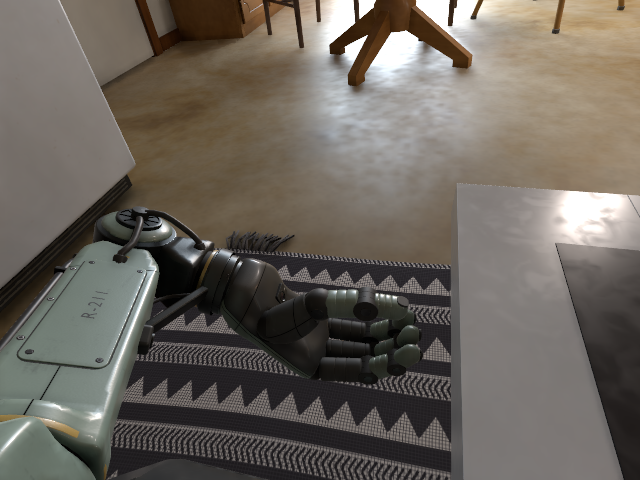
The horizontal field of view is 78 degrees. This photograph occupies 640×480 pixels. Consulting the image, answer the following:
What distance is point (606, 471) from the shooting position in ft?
0.703

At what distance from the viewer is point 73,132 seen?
0.950m

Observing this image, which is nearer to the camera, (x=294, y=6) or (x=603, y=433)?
(x=603, y=433)

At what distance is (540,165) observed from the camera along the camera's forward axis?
3.605ft

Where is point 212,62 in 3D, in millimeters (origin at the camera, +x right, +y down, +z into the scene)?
(-601, -992, 2207)

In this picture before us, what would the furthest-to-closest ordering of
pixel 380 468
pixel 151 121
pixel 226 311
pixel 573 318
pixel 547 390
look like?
1. pixel 151 121
2. pixel 380 468
3. pixel 226 311
4. pixel 573 318
5. pixel 547 390

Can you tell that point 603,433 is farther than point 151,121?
No

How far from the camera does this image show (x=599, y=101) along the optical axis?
1352 mm

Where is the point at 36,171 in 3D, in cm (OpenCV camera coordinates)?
(-62.3, -15.0, 86.7)

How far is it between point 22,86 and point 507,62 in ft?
5.763

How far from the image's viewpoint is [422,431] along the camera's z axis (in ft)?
1.945

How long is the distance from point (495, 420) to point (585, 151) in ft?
3.809

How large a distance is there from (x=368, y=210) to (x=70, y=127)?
0.750 metres

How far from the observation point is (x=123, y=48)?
2176mm

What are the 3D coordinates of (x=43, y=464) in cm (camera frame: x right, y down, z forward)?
(-11.1, 9.0, 15.9)

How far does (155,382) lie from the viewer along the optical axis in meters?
0.703

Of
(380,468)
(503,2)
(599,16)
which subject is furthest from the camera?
(503,2)

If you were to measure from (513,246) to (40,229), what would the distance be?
963mm

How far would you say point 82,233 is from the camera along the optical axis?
1086 millimetres

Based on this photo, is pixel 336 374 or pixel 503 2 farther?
pixel 503 2

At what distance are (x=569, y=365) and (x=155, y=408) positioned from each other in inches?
24.89

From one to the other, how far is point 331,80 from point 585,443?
1775 mm

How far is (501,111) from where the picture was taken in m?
1.374
